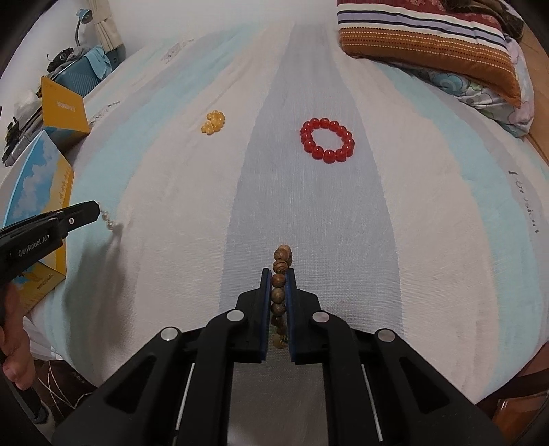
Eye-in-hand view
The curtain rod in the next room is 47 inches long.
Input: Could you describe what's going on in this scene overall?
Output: A few beaded pieces, including a red ring of beads and a brown strand, are spread out on a striped bedsheet. Black gripper arms reach in from the bottom, and a hand is visible at the left edge. Folded or bunched fabrics lie at the top right, and an open box sits on the left.
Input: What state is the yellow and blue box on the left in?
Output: Open, with its flap raised
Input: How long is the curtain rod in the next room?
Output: The curtain rod in the next room is 47 inches long.
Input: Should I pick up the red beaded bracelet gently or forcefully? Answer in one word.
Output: Gently
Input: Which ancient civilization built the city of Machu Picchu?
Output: Machu Picchu was built by the Inca civilization.
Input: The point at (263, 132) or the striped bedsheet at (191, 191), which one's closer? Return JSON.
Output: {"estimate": "striped bedsheet at (191, 191)"}
